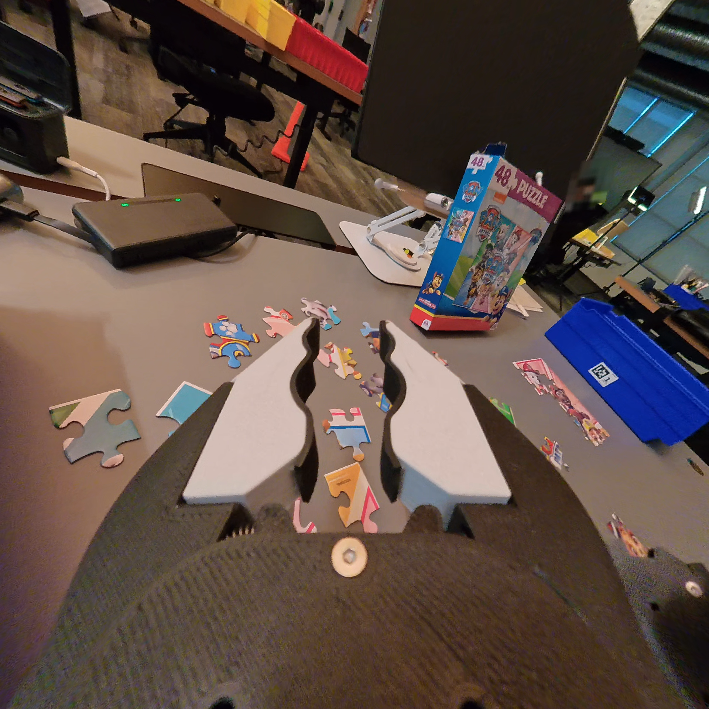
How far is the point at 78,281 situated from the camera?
9.16 inches

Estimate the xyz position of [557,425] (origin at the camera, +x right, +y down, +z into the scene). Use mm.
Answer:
(302, 105, 443)

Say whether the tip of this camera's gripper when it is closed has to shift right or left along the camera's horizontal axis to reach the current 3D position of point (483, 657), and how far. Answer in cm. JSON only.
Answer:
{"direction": "right", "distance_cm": 1.7}

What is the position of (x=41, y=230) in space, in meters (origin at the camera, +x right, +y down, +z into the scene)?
(-0.259, -0.102, 0.246)

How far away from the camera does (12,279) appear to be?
211mm

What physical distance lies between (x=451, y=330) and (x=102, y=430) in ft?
1.328

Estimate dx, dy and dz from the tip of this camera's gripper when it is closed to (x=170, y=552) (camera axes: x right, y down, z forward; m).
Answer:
(-0.033, 0.051, -0.099)

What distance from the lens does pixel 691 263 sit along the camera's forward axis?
4.974m

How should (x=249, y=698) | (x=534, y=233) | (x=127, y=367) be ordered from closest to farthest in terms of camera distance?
(x=249, y=698)
(x=127, y=367)
(x=534, y=233)

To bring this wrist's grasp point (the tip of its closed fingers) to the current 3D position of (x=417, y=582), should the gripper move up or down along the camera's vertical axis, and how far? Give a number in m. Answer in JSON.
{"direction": "down", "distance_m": 0.051}

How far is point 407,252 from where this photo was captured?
1.841 ft

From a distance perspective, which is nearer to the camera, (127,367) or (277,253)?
(127,367)

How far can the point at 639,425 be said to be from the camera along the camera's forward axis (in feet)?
1.791

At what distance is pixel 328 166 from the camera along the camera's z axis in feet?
10.112

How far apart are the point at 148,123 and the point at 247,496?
2.697 m

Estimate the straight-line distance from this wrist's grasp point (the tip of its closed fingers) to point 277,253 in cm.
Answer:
28.1

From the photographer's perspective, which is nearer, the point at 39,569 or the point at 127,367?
the point at 39,569

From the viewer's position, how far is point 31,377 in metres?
0.180

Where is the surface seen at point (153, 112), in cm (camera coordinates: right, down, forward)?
(-135.8, -163.0, 200.6)

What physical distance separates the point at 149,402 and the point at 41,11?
12.810 ft

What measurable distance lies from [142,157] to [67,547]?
442 millimetres

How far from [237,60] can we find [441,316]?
1.557 meters

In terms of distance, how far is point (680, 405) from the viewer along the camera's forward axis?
1.636 feet

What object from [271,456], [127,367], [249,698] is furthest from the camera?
[127,367]

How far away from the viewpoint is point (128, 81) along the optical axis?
2.146 meters

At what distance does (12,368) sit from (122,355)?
0.053 meters
